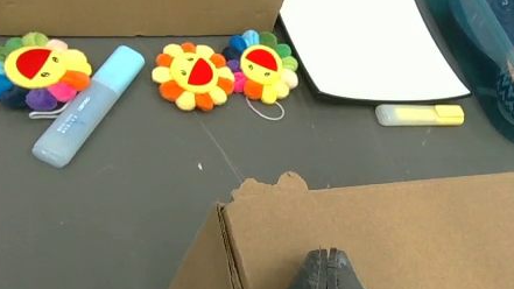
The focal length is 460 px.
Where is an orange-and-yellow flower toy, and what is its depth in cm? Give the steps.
Position in the image: (195, 79)
Endpoints: (151, 75), (233, 79)
Size in the image = sqrt((233 - 151)^2 + (79 - 75)^2) = 82 px
Real size ≈ 6.7 cm
Depth = focal length * real size / size in the image = 460 * 6.7 / 82 = 37.6 cm
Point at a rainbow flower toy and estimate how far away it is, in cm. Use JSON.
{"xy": [34, 73], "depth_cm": 32.0}
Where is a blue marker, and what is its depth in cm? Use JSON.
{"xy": [63, 139], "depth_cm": 31.2}
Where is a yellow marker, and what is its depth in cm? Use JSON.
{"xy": [426, 115], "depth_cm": 49.7}
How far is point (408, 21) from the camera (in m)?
0.563
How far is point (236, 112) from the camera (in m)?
0.404
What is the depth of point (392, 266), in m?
0.161
